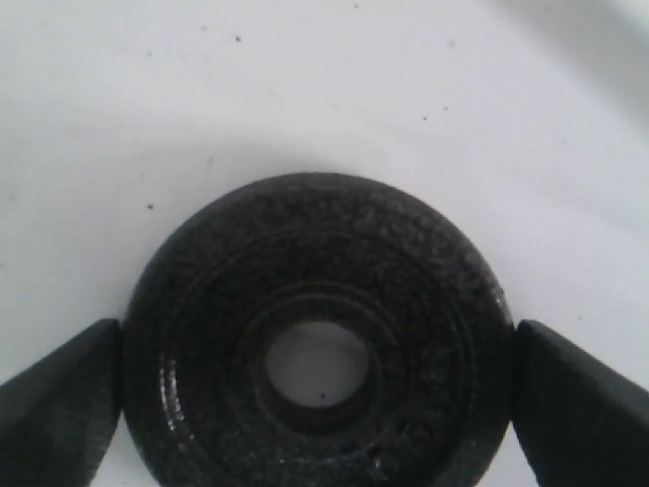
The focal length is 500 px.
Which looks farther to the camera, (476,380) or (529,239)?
(529,239)

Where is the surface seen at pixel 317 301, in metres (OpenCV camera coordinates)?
(-0.001, 0.017, 0.103)

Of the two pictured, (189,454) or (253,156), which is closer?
(189,454)

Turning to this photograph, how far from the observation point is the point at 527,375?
0.102m

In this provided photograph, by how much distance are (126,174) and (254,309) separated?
0.048 meters

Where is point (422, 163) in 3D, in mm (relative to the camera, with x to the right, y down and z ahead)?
(24, -14, 120)

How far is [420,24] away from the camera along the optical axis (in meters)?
0.116

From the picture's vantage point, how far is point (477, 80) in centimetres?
11.8

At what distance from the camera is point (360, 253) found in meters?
0.100

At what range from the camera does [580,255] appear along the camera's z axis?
0.123m

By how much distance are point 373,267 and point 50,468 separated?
0.213ft

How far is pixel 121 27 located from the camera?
11.7 centimetres

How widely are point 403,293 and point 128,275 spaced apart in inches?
2.58

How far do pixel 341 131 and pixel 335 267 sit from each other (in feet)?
0.118

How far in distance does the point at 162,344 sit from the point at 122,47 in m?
0.069

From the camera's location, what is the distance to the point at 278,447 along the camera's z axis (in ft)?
0.332

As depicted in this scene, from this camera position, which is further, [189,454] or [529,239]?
[529,239]

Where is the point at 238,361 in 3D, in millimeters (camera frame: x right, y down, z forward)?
(-17, 29, 103)

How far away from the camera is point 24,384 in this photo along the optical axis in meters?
0.082

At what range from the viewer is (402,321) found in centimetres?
10.2
